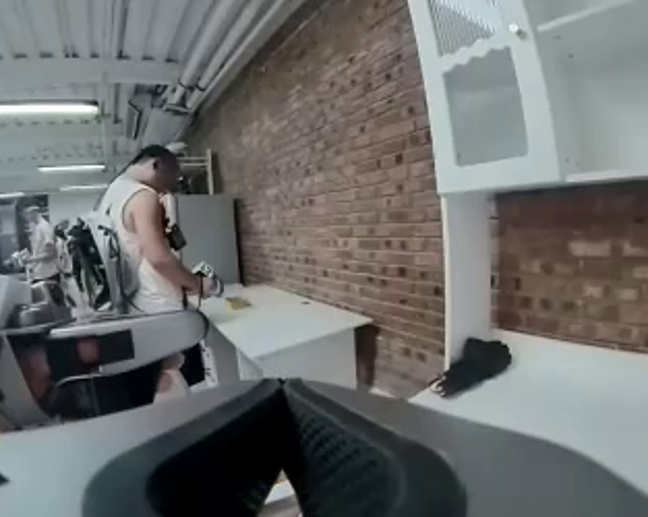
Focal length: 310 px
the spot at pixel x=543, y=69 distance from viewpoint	52 cm.
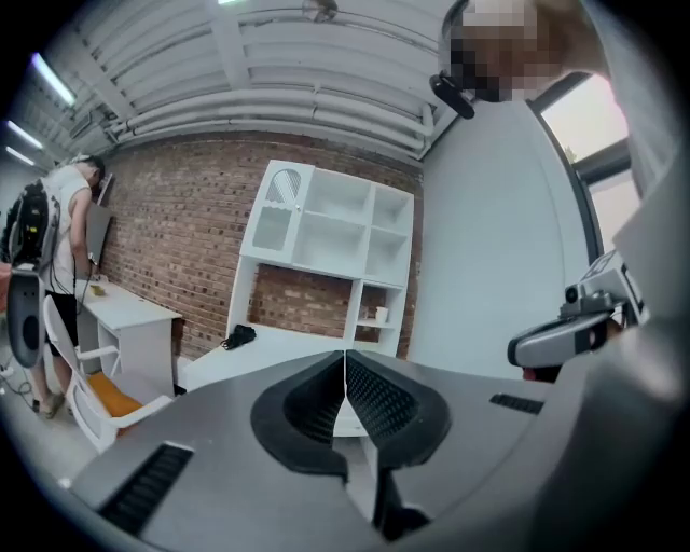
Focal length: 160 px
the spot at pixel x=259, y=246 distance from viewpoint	84 cm.
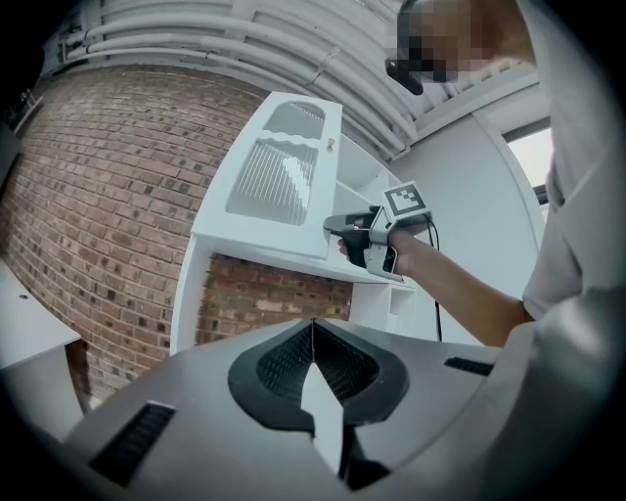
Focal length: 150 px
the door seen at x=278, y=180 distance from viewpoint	38 cm.
